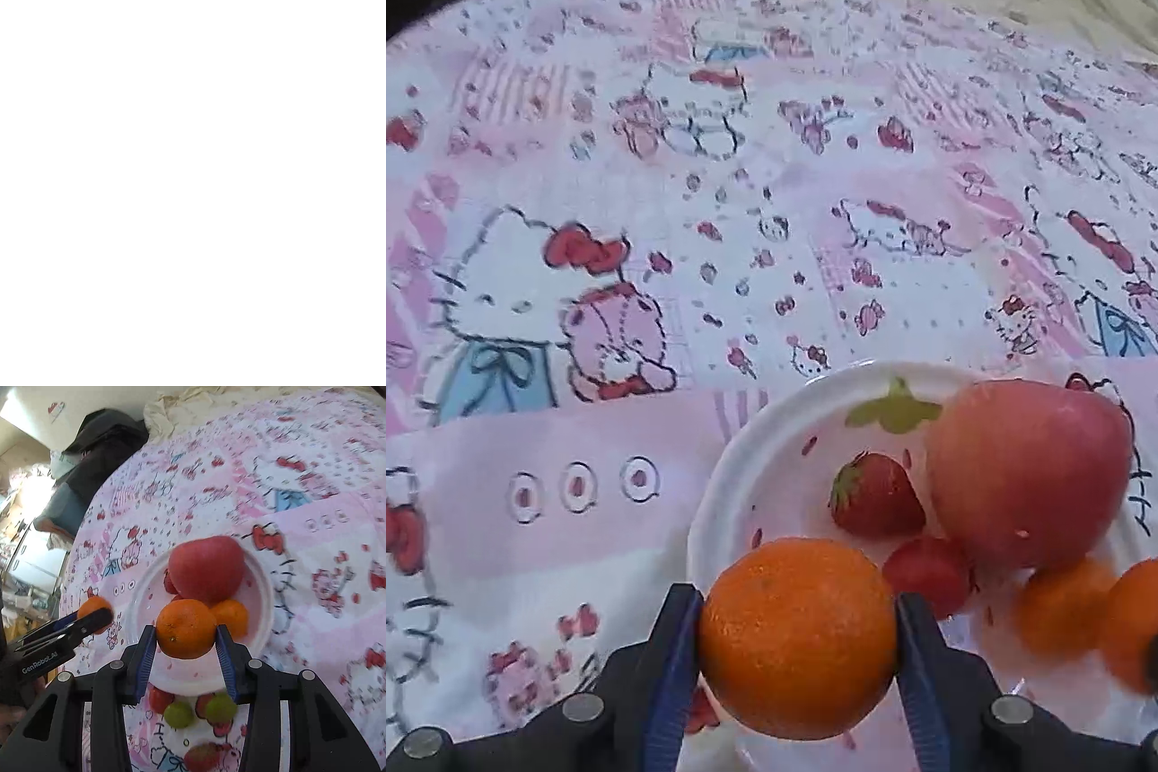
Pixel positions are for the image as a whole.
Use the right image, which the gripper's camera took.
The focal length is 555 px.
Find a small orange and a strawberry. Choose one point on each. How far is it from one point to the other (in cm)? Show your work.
Small orange: pixel (1057, 616), depth: about 18.8 cm
Strawberry: pixel (875, 496), depth: about 20.3 cm
Difference across the image: about 8.4 cm
Depth difference = 20.3 - 18.8 = 1.5 cm
Distance = sqrt(difference across the image^2 + depth difference^2) = sqrt(8.4^2 + 1.5^2) = 8.5 cm
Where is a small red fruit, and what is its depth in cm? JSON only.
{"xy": [932, 576], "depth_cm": 19.3}
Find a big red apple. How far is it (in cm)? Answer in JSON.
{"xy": [1030, 472], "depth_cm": 16.9}
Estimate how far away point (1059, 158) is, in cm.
35.7
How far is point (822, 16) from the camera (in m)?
0.439
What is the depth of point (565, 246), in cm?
23.9
